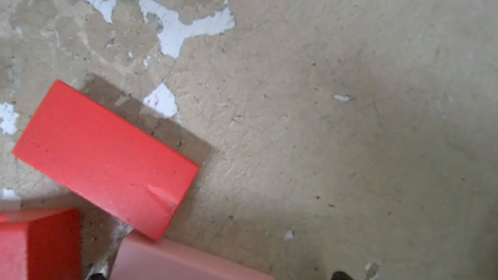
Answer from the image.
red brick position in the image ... (x=104, y=159)
